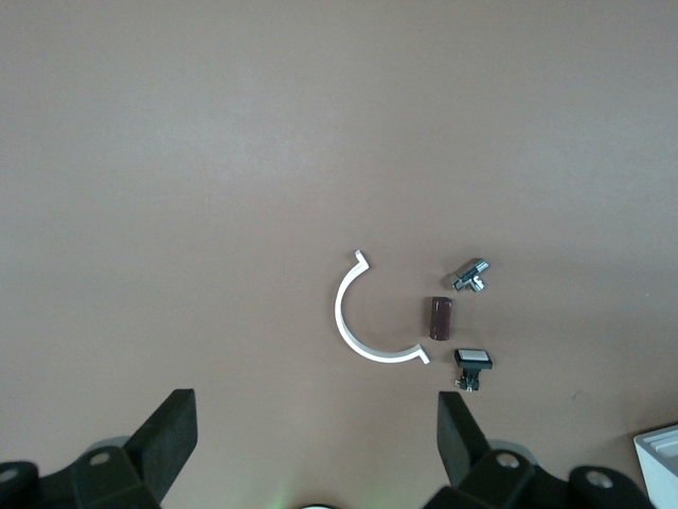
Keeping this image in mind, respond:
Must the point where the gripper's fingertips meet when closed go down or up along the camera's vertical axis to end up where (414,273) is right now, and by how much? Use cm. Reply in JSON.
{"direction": "up", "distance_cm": 4.1}

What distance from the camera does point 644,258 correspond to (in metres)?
0.599

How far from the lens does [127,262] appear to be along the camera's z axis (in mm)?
641

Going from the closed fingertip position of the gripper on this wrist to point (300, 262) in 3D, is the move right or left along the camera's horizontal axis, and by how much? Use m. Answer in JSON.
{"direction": "left", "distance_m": 0.054}

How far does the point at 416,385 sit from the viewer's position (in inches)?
25.63

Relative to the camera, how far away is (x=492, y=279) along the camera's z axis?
61.6 cm

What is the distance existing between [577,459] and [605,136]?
505mm

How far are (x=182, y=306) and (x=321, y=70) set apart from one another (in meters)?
0.415

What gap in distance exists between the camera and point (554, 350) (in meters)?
0.630

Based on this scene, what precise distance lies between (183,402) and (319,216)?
487 mm

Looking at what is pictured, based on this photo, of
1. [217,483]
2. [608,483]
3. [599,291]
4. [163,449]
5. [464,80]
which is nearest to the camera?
[608,483]

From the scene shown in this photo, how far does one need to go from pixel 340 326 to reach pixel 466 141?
32.5 cm

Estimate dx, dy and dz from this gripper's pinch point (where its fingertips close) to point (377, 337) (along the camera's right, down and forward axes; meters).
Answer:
(0.065, 0.060, 0.477)

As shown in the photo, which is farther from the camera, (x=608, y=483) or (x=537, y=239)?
(x=537, y=239)

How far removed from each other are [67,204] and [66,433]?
0.392 m

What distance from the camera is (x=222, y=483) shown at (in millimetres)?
698

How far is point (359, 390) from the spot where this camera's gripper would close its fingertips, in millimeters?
516

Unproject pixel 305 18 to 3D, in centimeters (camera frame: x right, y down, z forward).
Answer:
(-5.1, -33.6, 57.0)

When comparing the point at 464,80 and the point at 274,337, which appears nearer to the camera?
the point at 464,80

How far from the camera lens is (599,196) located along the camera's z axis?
588 mm

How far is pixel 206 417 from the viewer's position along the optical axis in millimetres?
679

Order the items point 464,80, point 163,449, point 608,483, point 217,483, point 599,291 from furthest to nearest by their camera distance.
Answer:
point 217,483 → point 599,291 → point 464,80 → point 163,449 → point 608,483

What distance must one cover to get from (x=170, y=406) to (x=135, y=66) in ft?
2.011

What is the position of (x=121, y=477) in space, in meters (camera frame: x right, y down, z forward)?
(-0.054, 0.054, 0.100)

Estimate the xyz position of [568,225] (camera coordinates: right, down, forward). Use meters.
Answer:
(0.331, -0.049, 0.597)

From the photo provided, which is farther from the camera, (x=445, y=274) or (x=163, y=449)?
(x=445, y=274)

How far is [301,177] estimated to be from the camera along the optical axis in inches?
23.89
